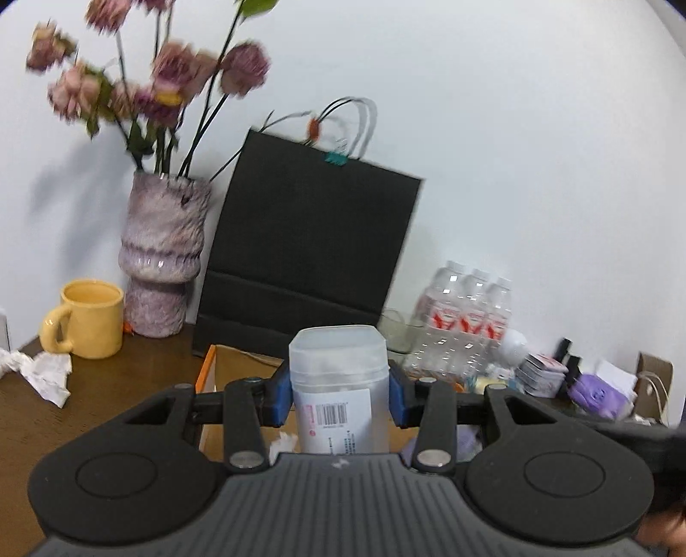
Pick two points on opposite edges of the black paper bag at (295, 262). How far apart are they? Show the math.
Physical size ≈ 25.1 cm
Edges: (214, 238), (389, 290)
Size in pixels = √((389 − 214)² + (290 − 238)²) = 183 px
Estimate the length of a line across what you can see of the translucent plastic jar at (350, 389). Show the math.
Physical size ≈ 3.7 cm
Edges: (293, 392), (388, 388)
Size in pixels = √((388 − 293)² + (392 − 388)²) = 95 px
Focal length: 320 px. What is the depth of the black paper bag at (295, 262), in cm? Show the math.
Depth = focal length × physical size ÷ size in pixels = 320 × 25.1 ÷ 183 = 43.9 cm
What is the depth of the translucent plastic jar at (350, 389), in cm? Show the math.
Depth = focal length × physical size ÷ size in pixels = 320 × 3.7 ÷ 95 = 12.5 cm
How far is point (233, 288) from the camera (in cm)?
42.1
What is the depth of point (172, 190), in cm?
36.4
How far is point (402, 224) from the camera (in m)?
0.430
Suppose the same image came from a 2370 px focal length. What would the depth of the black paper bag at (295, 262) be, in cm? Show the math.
Depth = focal length × physical size ÷ size in pixels = 2370 × 25.1 ÷ 183 = 325.1 cm
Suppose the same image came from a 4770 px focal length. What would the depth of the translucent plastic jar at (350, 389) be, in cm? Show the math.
Depth = focal length × physical size ÷ size in pixels = 4770 × 3.7 ÷ 95 = 185.8 cm
